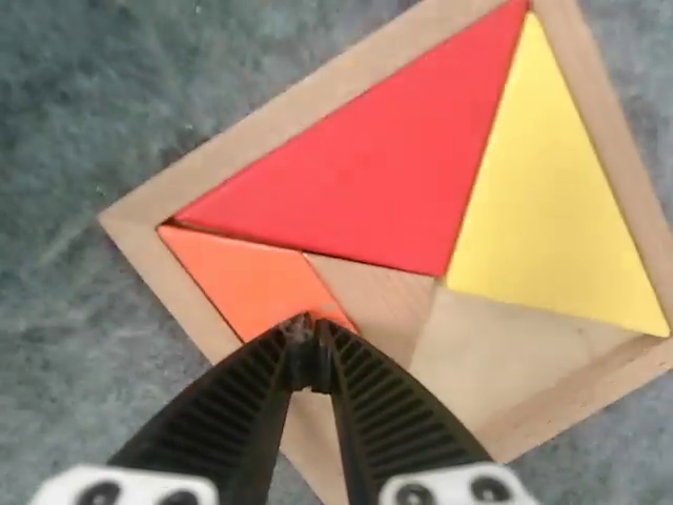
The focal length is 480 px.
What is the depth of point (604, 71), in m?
0.12
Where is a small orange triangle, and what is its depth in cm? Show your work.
Pixel: (247, 279)
Opposite edges: (218, 310), (294, 251)
Span in the image = sqrt((294 - 218)**2 + (310 - 251)**2) = 96 px
True span ~ 2.4 cm
Depth = focal length * true span / span in the image = 480 * 2.4 / 96 = 12.0 cm
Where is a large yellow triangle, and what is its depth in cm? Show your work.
Pixel: (536, 210)
Opposite edges: (460, 233), (603, 172)
Span in the image = sqrt((603 - 460)**2 + (233 - 172)**2) = 155 px
True span ~ 3.9 cm
Depth = focal length * true span / span in the image = 480 * 3.9 / 155 = 12.1 cm
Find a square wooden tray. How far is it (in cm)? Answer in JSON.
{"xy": [147, 226], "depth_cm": 11.5}
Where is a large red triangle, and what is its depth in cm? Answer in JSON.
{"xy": [368, 179], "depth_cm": 11.4}
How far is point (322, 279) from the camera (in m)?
0.12
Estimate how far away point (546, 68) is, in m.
0.11
